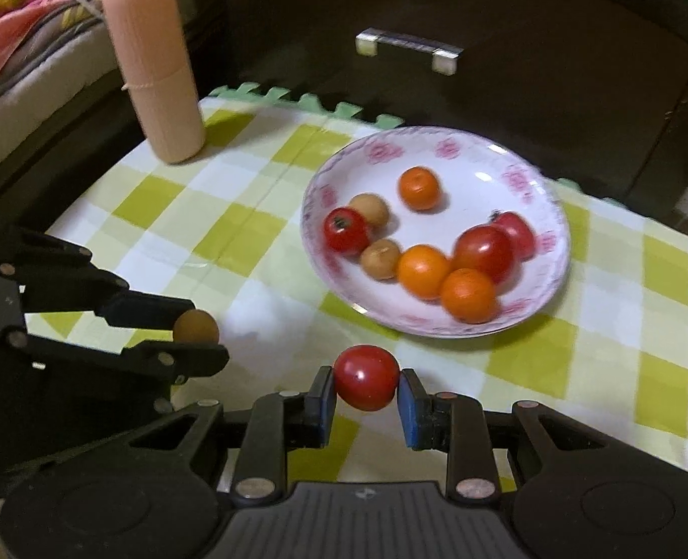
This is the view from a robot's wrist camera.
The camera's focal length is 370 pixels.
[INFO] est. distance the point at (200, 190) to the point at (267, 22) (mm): 199
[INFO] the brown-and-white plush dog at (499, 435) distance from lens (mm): Can't see any brown-and-white plush dog.
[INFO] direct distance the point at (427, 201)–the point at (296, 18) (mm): 237
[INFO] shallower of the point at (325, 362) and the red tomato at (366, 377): red tomato at (366, 377)
